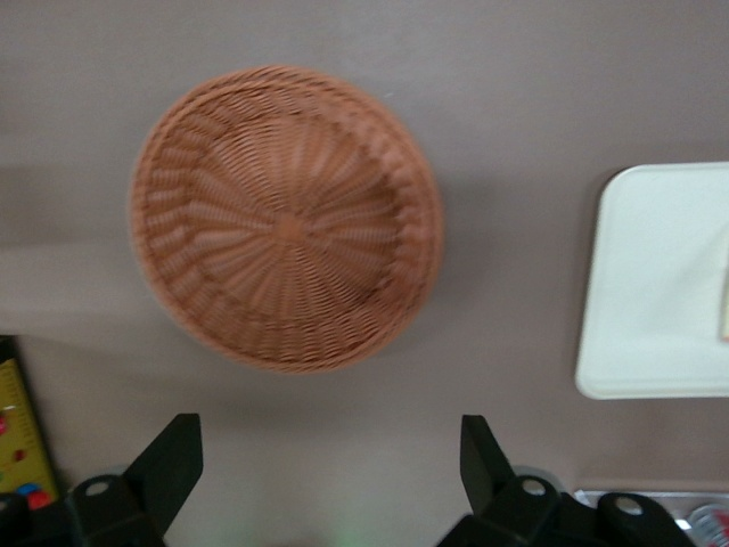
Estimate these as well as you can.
The range from the camera to the tray at (655, 285) is 473 millimetres.
Along the camera's viewing axis, the empty basket at (171, 148) is 400 millimetres out.
In camera coordinates, the surface at (228, 452) has a depth of 579 millimetres.
The depth at the surface at (545, 258) is 468 millimetres.
From the lens, the surface at (199, 49) is about 409 millimetres away.
The distance between the lens and the surface at (694, 399) is 522 millimetres.
